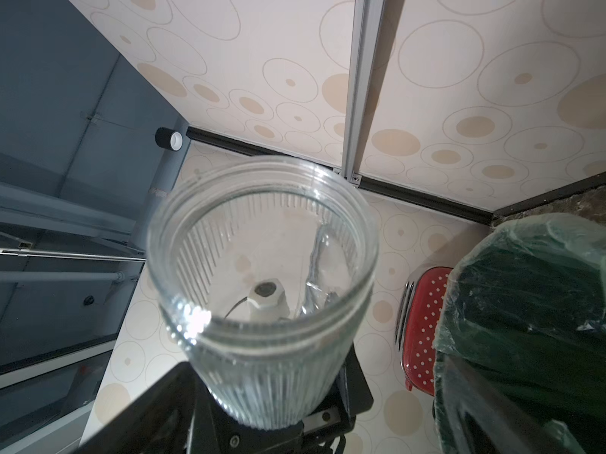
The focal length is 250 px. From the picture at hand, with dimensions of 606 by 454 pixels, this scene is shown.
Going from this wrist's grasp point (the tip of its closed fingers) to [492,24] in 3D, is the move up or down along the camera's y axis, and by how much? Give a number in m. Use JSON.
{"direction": "up", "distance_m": 0.259}

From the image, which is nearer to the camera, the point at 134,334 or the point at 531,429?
the point at 531,429

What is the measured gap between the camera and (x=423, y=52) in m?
0.324

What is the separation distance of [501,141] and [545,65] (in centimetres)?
16.2

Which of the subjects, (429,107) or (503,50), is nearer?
(503,50)

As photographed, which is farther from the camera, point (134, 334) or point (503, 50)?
point (134, 334)

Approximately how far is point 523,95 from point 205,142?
790mm

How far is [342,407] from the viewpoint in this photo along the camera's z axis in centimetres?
18.5

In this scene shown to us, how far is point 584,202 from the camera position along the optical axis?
1.293 ft

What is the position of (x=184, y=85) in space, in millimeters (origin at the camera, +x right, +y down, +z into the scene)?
(-271, -305, 606)

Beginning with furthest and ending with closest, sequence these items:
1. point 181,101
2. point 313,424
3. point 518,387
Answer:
point 181,101
point 518,387
point 313,424

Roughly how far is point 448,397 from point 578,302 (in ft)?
0.822

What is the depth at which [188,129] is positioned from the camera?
0.828 metres

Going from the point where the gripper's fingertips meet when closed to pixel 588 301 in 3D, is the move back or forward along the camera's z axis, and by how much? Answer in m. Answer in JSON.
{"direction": "forward", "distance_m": 0.123}

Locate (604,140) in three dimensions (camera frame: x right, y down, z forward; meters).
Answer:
(0.448, -0.120, 0.344)

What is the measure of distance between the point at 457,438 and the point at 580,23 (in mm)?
377

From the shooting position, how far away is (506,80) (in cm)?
32.0

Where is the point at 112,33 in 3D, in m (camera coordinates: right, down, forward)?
(-0.366, -0.350, 0.516)

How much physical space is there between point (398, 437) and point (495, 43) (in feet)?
2.711

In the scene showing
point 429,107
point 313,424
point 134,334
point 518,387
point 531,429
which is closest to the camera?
point 531,429

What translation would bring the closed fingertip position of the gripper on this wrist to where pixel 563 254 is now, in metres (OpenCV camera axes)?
(0.190, -0.030, 0.084)

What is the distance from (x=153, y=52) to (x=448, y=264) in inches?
33.69

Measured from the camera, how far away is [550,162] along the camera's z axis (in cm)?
42.7

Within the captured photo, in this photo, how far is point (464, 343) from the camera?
0.838 ft

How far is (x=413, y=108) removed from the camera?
429mm

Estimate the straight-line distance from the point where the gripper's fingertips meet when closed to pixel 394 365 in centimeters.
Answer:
71.9

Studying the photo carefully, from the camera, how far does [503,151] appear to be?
17.63 inches
